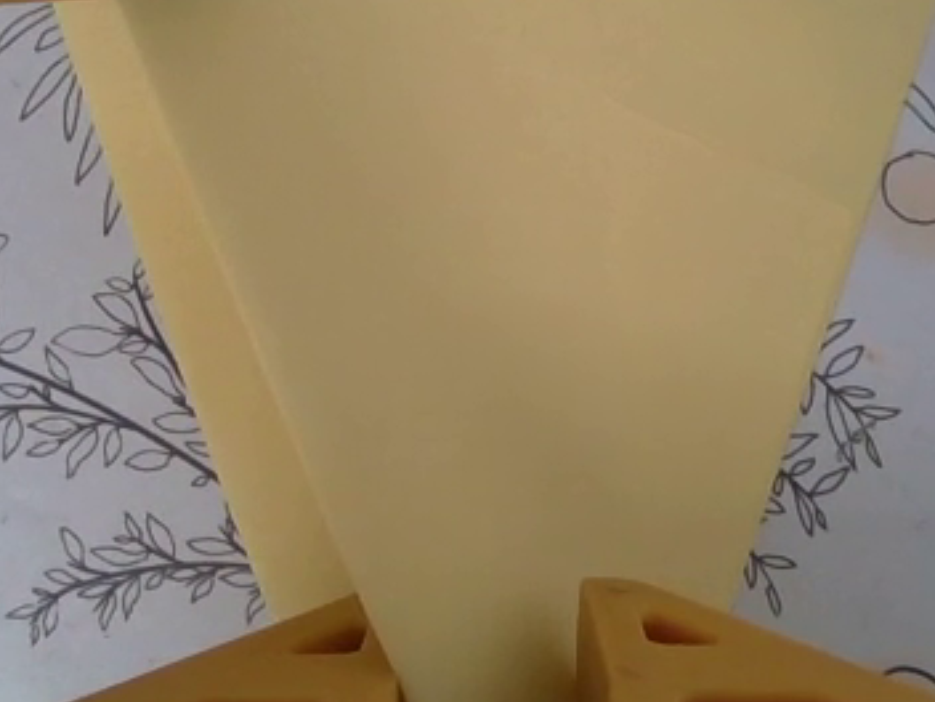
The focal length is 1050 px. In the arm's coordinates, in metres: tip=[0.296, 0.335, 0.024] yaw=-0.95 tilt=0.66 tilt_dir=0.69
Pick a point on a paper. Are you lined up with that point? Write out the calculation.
Paper: pixel (575, 152)
Spot straight below the gripper: (503, 637)
Error right in the picture ≈ 0.007 m
Error up in the picture ≈ 0.044 m
Picture right, in the arm's axes = (cos(yaw), sin(yaw)) = (cos(-0.95), sin(-0.95)) = (0.582, -0.813)
Picture up, in the arm's axes = (-sin(yaw), cos(yaw)) = (0.813, 0.582)
Move = error right × picture right + error up × picture up = 0.007 × (0.582, -0.813) + 0.044 × (0.813, 0.582) = (0.040, 0.020) m
Target = tip + move = (0.296, 0.335) + (0.040, 0.020) = (0.336, 0.355) m
Distance to move = √(0.040² + 0.020²) = 0.045 m
Lined up (within 0.02 m)? 0.045 ≥ 0.02, so no
